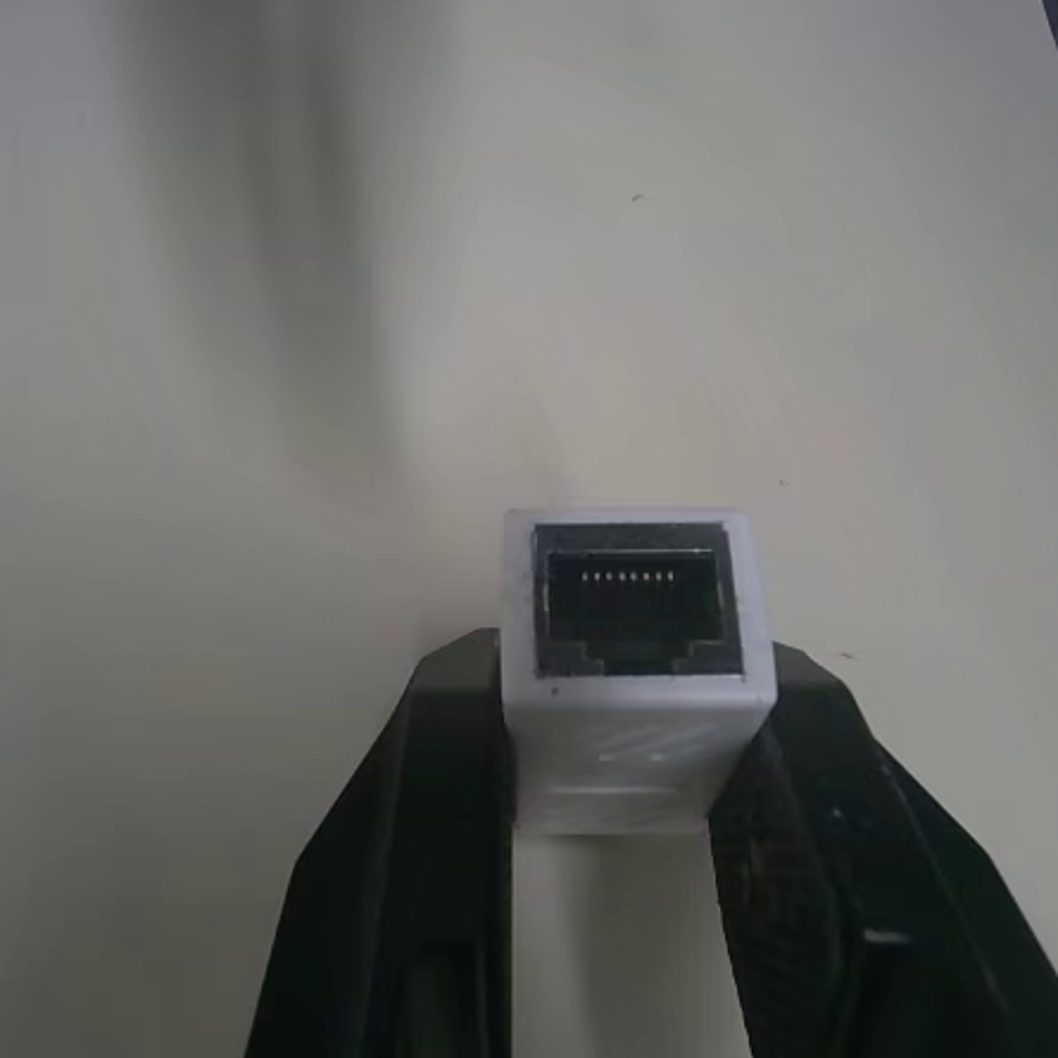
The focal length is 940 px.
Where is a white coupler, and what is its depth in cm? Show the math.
Location: (631, 693)
Edge pixels: (502, 671), (773, 671)
Size in the image = 773 - 502 = 271 px
Actual size ~ 2.1 cm
Distance = focal length * actual size / size in the image = 940 * 2.1 / 271 = 7.3 cm
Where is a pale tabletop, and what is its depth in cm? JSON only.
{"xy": [120, 474], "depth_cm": 10.5}
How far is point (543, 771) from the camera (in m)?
0.081
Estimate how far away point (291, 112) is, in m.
0.119
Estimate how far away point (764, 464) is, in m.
0.114
